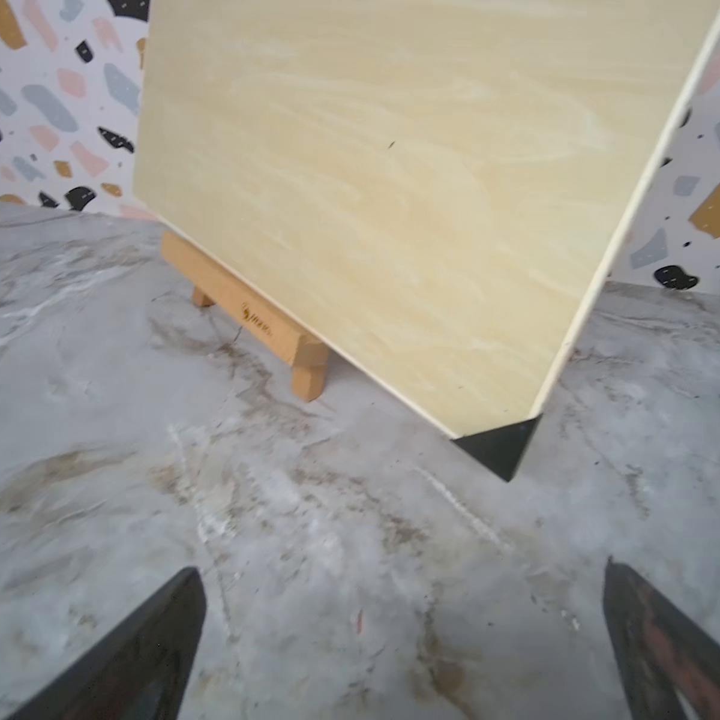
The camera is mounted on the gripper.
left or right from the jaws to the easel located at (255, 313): Left.
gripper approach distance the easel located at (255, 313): 7.1 in.
